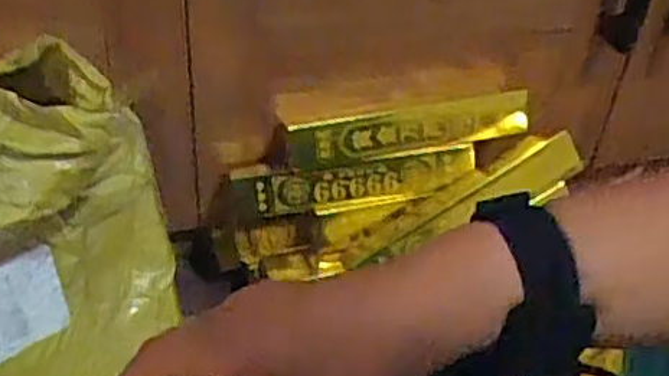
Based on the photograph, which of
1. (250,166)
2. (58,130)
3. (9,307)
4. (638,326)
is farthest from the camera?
(250,166)

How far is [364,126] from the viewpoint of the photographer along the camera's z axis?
0.81m

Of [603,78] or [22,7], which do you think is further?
[603,78]

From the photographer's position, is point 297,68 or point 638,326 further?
point 297,68

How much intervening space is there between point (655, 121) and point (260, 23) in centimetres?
45.6

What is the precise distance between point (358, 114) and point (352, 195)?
0.08m

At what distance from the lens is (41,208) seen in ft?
1.77

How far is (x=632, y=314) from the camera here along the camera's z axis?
332 millimetres

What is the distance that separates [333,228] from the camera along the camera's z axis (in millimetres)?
845

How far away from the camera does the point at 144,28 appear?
742 millimetres

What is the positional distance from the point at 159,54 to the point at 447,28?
0.941 feet

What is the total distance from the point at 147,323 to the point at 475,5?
435 millimetres

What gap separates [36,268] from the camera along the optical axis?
0.62 metres

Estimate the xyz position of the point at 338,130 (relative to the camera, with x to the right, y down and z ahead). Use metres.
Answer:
(0.003, -0.054, 0.805)

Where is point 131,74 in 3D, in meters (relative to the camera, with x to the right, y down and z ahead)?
(-0.188, -0.106, 0.773)

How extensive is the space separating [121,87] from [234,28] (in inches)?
4.97

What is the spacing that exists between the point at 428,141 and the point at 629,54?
0.22 meters

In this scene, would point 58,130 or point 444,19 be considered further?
point 444,19

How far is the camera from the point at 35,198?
541mm

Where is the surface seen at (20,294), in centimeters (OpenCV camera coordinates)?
(-23.7, 8.1, 61.7)

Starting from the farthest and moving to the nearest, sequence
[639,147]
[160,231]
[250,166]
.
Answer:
1. [639,147]
2. [250,166]
3. [160,231]

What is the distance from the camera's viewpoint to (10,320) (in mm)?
617

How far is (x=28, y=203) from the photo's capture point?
540 mm
